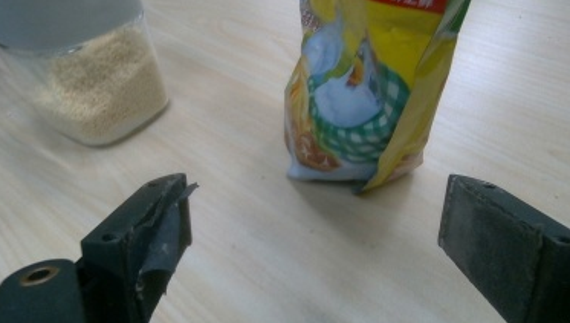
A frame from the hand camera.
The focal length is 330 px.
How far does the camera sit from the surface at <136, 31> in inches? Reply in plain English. Estimated at 7.5 inches.
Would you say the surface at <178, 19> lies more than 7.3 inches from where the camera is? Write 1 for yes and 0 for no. 1
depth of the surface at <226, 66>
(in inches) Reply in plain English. It's about 10.9 inches away.
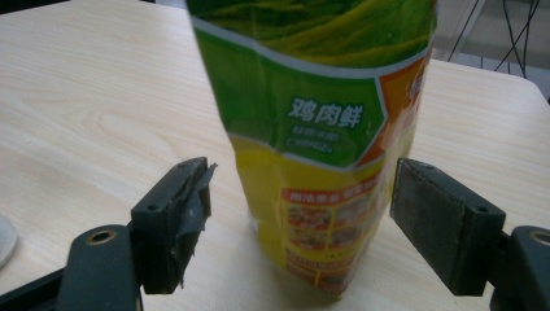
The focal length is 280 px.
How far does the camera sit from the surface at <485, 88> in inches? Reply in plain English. Estimated at 13.7 inches.
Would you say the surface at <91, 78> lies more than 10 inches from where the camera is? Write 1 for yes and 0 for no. 1
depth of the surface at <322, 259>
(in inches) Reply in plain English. It's about 5.0 inches away.
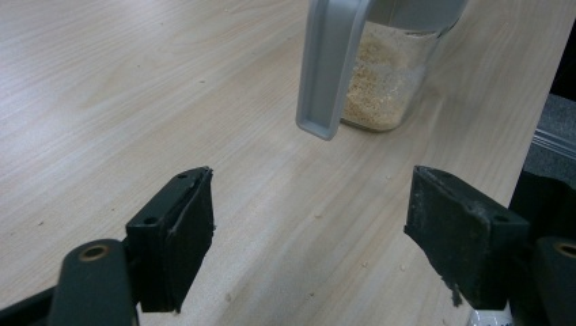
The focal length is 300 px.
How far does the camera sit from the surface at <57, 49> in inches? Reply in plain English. Estimated at 9.2 inches.
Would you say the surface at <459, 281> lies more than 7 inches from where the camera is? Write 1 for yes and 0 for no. 0
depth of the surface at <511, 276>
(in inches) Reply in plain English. It's about 2.5 inches away.
